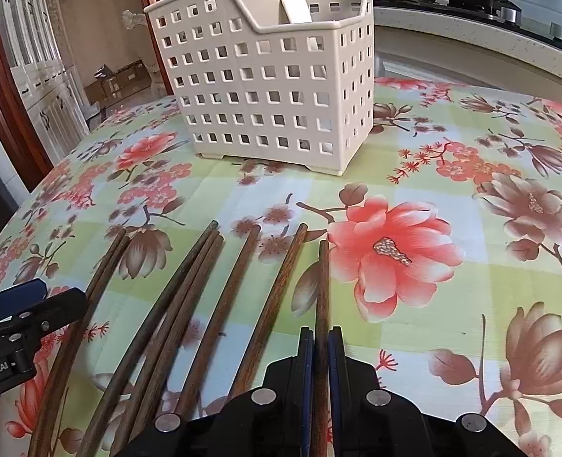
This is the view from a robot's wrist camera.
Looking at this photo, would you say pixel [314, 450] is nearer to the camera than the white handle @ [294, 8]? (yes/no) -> Yes
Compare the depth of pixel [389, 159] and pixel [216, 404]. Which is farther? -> Pixel [389, 159]
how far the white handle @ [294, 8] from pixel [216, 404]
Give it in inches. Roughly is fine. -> 10 in
